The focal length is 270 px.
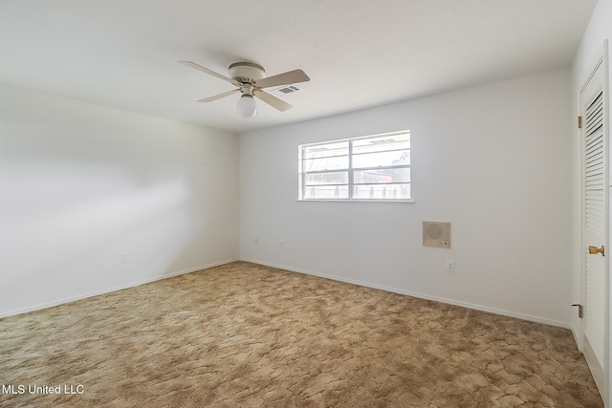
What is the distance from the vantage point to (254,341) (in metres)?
2.33

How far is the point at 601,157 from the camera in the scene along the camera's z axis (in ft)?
5.56

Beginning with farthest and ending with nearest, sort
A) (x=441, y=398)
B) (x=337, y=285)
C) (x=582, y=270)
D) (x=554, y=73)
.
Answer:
1. (x=337, y=285)
2. (x=554, y=73)
3. (x=582, y=270)
4. (x=441, y=398)

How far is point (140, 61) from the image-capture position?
2361 millimetres

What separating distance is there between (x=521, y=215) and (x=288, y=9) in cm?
284

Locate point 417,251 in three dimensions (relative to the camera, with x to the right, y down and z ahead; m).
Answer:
(1.38, 0.59, 3.33)

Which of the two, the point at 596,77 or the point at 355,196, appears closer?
the point at 596,77

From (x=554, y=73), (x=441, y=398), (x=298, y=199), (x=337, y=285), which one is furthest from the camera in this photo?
(x=298, y=199)

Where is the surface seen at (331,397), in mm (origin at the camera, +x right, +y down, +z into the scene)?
(159, 1208, 1679)

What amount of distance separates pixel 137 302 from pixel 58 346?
3.18ft

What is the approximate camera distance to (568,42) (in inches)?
82.5

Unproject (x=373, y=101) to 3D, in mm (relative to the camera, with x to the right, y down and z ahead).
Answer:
(864, -1311, 3439)

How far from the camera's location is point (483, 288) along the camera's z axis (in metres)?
2.91

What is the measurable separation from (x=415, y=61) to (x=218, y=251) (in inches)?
167

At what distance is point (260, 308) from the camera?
3039mm

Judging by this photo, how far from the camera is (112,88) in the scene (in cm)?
296

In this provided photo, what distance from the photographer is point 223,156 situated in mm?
5016

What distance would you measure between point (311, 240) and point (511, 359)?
279cm

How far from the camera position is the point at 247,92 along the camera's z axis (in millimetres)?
2387

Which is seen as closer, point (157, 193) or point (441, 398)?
point (441, 398)

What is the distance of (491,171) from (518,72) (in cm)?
97

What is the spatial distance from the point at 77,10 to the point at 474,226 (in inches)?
151
